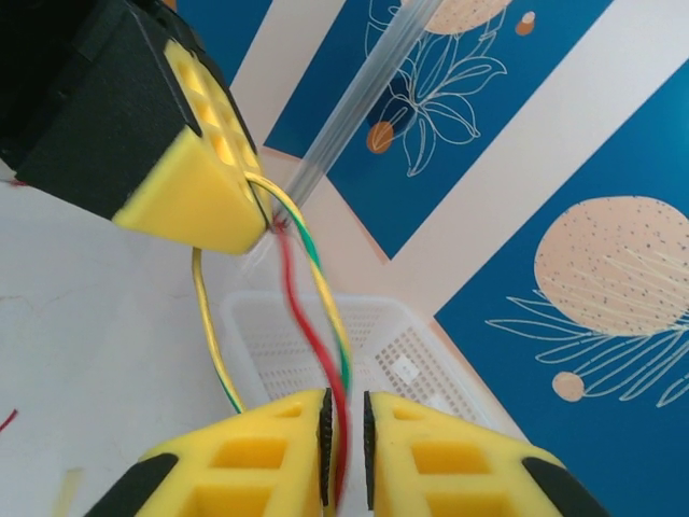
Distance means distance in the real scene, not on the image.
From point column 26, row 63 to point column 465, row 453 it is 0.14 metres.
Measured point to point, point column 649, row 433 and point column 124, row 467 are 0.54 metres apart.
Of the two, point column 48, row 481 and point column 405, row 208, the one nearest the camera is point column 48, row 481.
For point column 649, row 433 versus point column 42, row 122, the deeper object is point column 649, row 433.
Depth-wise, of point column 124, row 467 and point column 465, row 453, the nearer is point column 465, row 453.
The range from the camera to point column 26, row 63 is 0.11 metres.
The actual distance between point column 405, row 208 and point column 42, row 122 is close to 0.63 metres.
